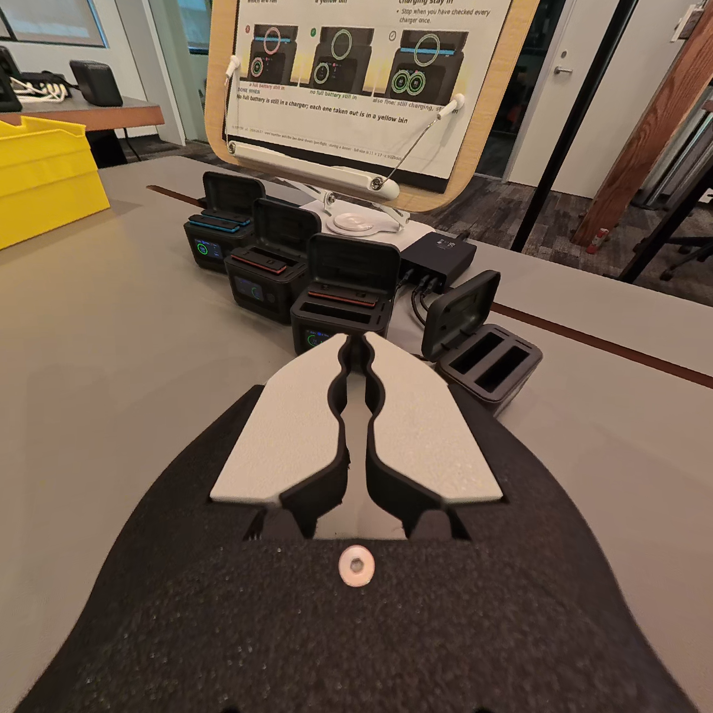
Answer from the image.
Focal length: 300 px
<question>depth of the spot at pixel (147, 151) relative to the spot at pixel (619, 132), how much more
Round it.</question>
<answer>56 centimetres</answer>
<question>camera to the spot at pixel (127, 46) distance pls
Round it.</question>
<answer>301 centimetres</answer>
<question>Who's closer to the camera, the spot at pixel (583, 128) or the spot at pixel (583, 253)?</question>
<answer>The spot at pixel (583, 253)</answer>
